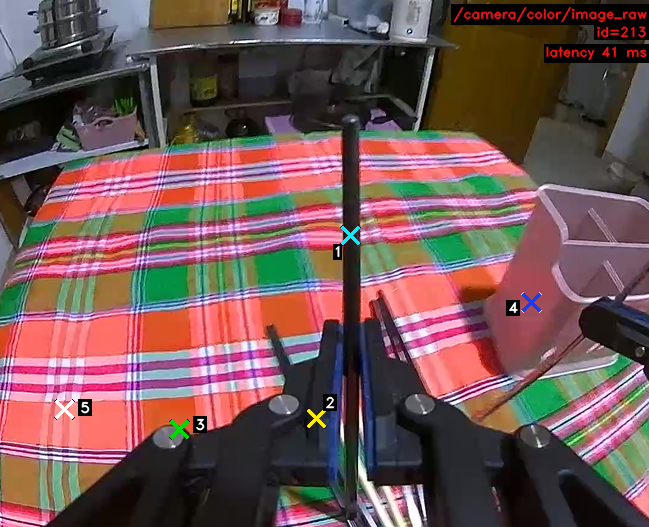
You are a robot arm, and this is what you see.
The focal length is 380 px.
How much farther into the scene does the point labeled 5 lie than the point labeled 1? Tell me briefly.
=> It's 13.2 cm deeper.
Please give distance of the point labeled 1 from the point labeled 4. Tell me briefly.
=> That's roughly 22.9 cm.
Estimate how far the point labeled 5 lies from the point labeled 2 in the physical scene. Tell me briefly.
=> Looks like 27.4 cm.
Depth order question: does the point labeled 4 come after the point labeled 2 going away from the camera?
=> yes
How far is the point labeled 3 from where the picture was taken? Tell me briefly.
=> That's 7.2 cm.
